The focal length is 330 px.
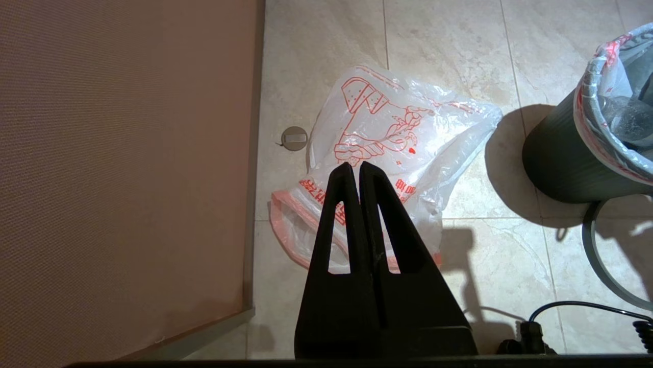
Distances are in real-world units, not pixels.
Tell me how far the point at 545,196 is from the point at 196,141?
703 mm

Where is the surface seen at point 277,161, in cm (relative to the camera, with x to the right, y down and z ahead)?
(-10.3, -5.5, 71.5)

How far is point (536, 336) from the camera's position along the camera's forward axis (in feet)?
1.476

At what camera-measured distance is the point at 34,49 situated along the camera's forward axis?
21.2cm

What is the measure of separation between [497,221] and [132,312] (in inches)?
26.22

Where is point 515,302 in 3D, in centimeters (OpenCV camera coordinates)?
(37.6, 22.9, 65.1)

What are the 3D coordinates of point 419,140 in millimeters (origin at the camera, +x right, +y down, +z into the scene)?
(202, -100, 713)

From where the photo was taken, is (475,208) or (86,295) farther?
(475,208)

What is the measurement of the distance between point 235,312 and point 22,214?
1.300 ft

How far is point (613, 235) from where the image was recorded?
68.9cm

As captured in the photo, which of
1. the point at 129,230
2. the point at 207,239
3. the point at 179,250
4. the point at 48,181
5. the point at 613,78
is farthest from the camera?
the point at 613,78

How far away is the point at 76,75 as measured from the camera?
0.794 feet

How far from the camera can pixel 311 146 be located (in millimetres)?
674

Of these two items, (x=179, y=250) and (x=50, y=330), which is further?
(x=179, y=250)

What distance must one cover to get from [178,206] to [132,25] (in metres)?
0.186

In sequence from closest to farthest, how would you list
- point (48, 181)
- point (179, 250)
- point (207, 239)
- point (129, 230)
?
point (48, 181) → point (129, 230) → point (179, 250) → point (207, 239)

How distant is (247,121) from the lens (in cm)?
64.9

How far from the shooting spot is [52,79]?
0.222 m

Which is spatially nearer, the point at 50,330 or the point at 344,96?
the point at 50,330

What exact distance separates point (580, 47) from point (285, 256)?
0.891 m

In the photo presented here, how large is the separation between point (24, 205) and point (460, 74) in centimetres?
83.3

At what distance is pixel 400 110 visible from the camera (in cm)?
68.7

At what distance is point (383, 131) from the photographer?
0.664 m
